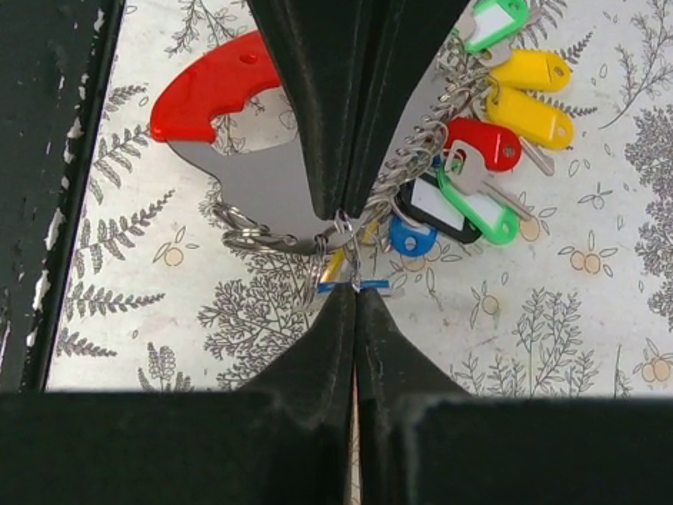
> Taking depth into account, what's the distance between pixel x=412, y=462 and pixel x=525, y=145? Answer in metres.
0.257 m
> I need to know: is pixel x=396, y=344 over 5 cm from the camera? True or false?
true
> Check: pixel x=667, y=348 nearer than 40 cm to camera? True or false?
true
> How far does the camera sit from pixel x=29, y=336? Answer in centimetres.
21.4 cm
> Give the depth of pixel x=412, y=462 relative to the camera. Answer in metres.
0.033 m
